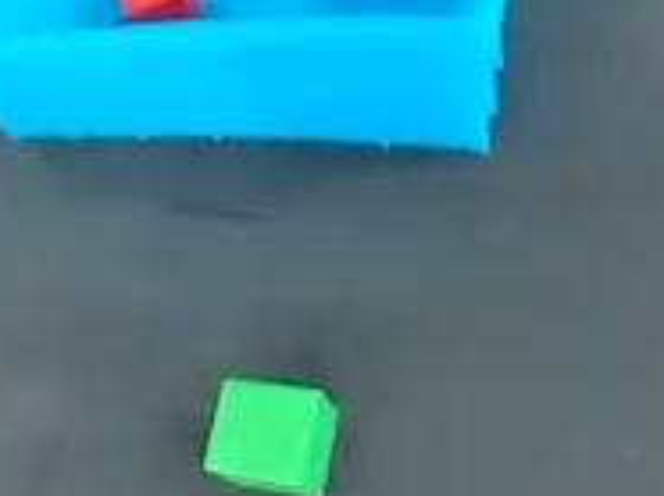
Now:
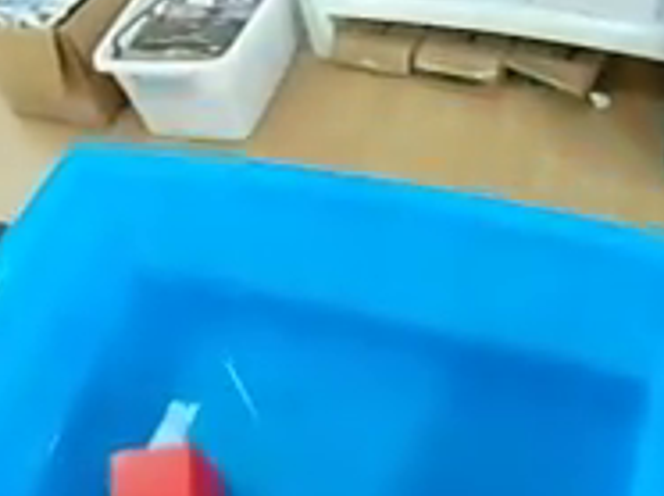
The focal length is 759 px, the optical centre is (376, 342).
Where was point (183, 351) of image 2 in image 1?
out of view
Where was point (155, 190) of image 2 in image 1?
out of view
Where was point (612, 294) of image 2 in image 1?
out of view
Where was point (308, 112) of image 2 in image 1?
out of view
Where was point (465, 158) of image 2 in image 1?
out of view
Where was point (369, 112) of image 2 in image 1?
out of view
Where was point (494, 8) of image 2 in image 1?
out of view
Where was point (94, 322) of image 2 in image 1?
out of view
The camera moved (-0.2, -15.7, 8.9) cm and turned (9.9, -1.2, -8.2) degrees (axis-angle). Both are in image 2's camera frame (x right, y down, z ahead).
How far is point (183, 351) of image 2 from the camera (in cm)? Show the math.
In image 1: out of view, so can't triangulate
Estimated depth ≈ 27.6 cm
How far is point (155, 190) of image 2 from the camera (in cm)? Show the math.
In image 1: out of view, so can't triangulate
Estimated depth ≈ 24.4 cm
